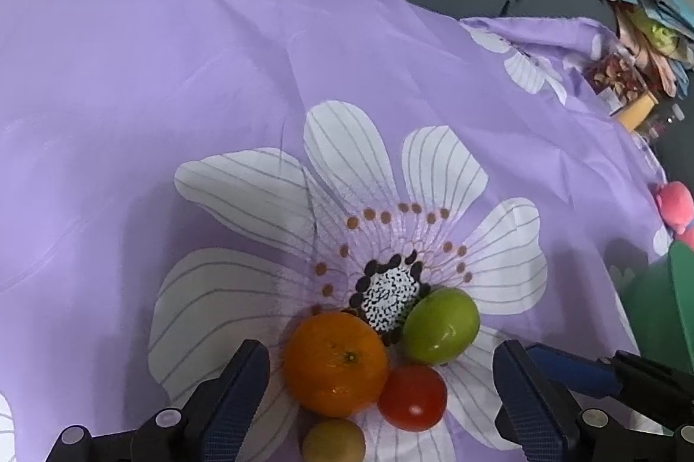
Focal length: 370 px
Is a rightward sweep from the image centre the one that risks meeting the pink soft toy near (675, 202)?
Yes
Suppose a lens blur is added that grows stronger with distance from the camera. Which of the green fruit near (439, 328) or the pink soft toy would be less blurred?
The green fruit
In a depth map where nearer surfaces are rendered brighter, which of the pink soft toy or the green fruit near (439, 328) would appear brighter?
The green fruit
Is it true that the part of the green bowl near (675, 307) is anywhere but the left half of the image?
Yes
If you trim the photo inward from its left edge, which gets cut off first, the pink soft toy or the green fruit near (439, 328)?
The green fruit
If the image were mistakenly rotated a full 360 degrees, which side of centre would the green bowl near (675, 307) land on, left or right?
Right
